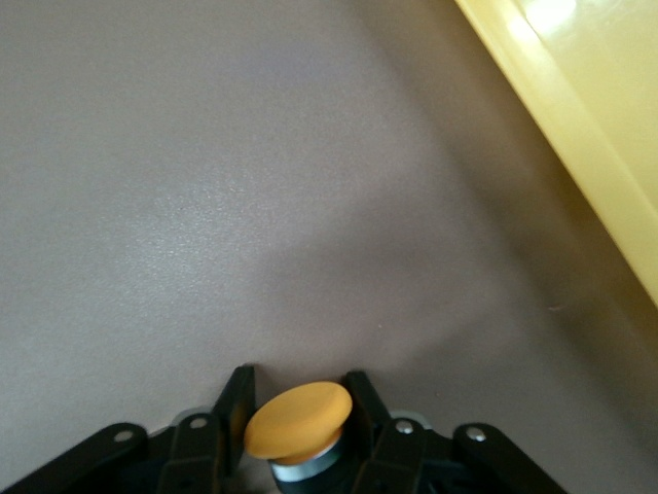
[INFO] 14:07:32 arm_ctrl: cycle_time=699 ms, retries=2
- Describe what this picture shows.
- A black gripper holds an object with a rounded yellow-orange top above a plain grey surface, with a pale yellow panel in the upper right corner.
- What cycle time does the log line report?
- The log line reports a cycle time of 699 ms.
- When you look at this photo, can you tell me which of the two, the yellow-orange cap at pixel <297, 420> or the spot at pixel <444, 345>, is positioned farther away from the camera that took it?
- The spot at pixel <444, 345>
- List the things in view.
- Gripper, rounded cap-like object, yellow panel, grey surface
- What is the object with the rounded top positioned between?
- It is between the two black fingers of the gripper.
- How far does the camera sit from the spot at pixel <97, 192>? Roughly is fine. Don't use digits.
- Sixteen centimetres
